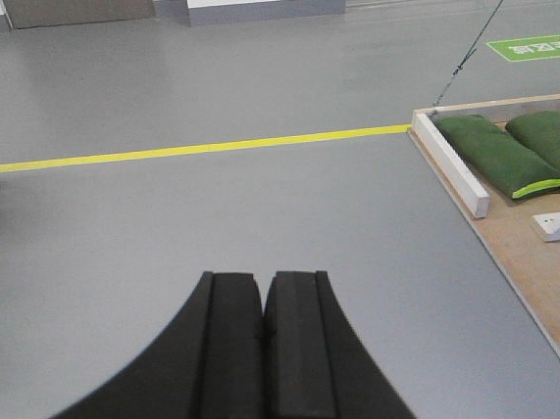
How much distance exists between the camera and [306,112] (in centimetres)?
202.4

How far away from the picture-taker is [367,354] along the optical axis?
0.362 feet

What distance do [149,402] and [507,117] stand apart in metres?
1.967

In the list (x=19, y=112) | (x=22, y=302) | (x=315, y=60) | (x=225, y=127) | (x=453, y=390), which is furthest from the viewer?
(x=315, y=60)

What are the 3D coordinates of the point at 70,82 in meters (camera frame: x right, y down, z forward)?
(-1.049, -0.636, 2.382)

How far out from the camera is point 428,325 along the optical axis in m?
1.181

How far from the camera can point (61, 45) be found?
2797 mm

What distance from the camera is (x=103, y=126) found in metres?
2.015

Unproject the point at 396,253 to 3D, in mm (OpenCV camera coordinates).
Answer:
(322, 120, 1364)

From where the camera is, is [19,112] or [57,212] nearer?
[57,212]

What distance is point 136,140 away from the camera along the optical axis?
6.299 ft

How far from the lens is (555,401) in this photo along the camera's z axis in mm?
1025

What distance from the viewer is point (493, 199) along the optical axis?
150.1 centimetres

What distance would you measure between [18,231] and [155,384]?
1627mm

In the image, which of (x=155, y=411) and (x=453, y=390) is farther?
(x=453, y=390)

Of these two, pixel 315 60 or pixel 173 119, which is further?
pixel 315 60

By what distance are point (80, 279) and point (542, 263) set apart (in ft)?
4.026

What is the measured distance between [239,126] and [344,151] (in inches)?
18.18

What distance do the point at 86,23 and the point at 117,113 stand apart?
4.585ft

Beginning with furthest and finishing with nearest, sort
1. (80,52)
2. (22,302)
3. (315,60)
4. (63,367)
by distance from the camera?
1. (80,52)
2. (315,60)
3. (22,302)
4. (63,367)

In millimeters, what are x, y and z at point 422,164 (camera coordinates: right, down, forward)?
(488, -154, 1681)

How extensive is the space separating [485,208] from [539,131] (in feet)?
1.445

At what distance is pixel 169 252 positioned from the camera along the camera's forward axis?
1.409 meters
